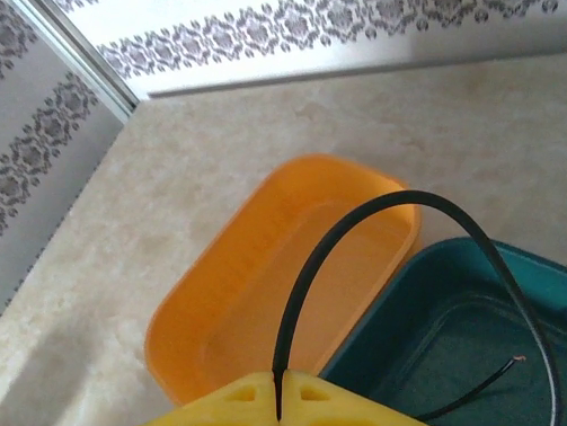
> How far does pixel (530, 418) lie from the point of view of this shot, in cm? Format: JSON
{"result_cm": 28.1}
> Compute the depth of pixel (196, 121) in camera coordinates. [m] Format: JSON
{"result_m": 0.663}
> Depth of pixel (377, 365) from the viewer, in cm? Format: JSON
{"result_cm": 32.9}
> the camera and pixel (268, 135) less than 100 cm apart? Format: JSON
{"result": true}
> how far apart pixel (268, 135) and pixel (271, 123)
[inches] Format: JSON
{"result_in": 0.9}
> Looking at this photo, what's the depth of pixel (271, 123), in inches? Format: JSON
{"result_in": 22.9}
